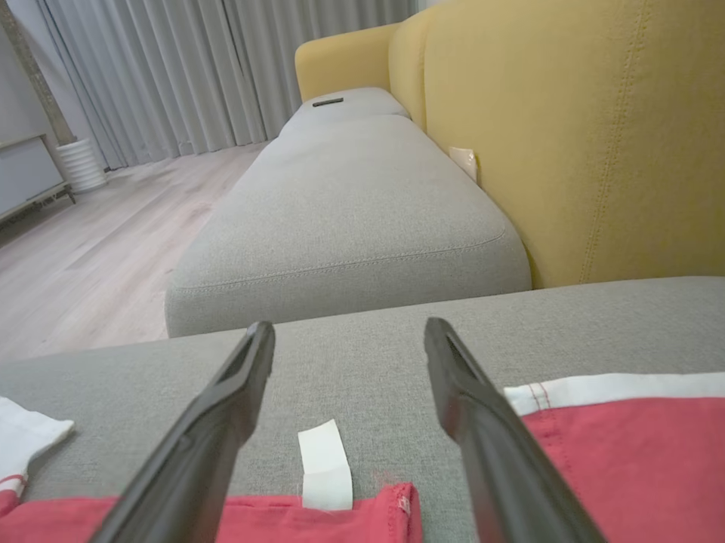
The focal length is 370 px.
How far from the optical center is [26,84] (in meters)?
2.712

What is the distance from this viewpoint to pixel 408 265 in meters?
0.520

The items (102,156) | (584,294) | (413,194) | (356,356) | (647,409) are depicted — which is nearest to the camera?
(647,409)

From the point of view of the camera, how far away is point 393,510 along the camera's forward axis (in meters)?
0.164

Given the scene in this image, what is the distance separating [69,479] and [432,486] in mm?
228

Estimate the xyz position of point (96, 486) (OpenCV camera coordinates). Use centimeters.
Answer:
(-16.4, 13.2, 20.8)

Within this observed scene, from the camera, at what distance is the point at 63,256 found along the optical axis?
169.2 centimetres

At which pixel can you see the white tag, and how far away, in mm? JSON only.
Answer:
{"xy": [325, 459], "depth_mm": 206}

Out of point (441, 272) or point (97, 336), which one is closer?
point (441, 272)

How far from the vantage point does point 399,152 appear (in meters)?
0.881

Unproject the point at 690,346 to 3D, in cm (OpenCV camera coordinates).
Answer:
(22.9, 5.2, 26.0)

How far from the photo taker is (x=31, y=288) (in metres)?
1.436

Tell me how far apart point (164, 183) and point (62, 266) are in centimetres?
128.0

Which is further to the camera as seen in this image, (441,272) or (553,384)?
(441,272)

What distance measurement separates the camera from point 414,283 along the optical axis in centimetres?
52.0

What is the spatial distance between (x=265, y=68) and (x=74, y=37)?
1.635m

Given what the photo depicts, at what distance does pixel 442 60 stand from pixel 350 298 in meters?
0.867

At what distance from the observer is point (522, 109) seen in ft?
1.878
